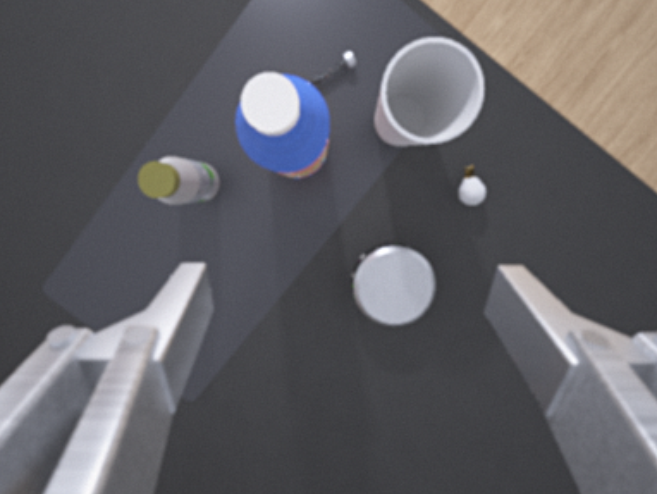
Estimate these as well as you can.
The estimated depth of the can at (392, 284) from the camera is 37.8 centimeters.
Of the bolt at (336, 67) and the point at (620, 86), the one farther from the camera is the point at (620, 86).
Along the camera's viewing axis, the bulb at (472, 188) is 37.5 centimeters out.
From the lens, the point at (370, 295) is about 38.0 centimeters away.
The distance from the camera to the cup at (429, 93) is 34.8 centimeters.
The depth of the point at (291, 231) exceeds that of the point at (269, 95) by 21.8 centimeters.
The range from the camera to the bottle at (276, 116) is 18.6 centimeters.
